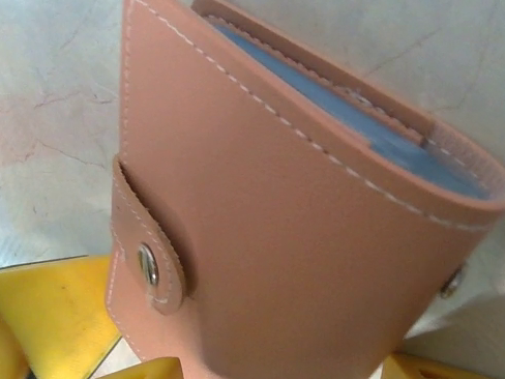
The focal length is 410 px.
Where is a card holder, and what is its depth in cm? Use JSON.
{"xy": [296, 210], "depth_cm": 6.3}
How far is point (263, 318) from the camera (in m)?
0.078
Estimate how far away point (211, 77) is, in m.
0.065
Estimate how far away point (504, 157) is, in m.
0.062
